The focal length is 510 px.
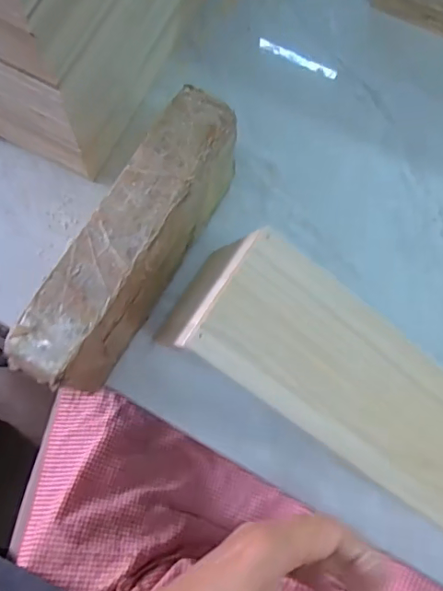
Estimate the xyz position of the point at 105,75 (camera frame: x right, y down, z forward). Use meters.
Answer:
(-0.079, -0.148, 0.353)

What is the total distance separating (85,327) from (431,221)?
0.989 feet

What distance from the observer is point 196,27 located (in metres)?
0.47

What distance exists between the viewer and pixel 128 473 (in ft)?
1.65

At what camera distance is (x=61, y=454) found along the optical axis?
50.1 centimetres

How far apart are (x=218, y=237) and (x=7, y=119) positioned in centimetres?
18.6

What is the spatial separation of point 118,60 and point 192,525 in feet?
1.37

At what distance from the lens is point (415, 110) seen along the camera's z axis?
18.08 inches

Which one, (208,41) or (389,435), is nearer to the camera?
(389,435)

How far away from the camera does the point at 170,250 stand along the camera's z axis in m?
0.36

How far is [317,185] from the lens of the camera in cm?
44.6

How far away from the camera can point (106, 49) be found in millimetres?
334

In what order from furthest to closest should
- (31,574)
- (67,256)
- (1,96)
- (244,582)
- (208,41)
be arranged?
1. (208,41)
2. (31,574)
3. (1,96)
4. (67,256)
5. (244,582)

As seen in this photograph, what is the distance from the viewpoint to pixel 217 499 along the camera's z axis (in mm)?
539

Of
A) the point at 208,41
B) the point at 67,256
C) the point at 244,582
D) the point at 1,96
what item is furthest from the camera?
the point at 208,41

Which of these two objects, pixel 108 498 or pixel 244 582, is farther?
pixel 108 498

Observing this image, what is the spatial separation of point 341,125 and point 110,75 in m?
0.21

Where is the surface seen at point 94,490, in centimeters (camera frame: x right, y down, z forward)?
(-12.1, 18.6, 48.1)

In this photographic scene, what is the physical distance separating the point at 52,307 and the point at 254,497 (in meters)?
0.35

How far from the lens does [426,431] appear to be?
0.34 metres

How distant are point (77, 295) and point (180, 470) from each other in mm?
297

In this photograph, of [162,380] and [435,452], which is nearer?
[435,452]

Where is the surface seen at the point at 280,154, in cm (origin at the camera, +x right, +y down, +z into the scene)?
(5.1, -12.2, 45.1)
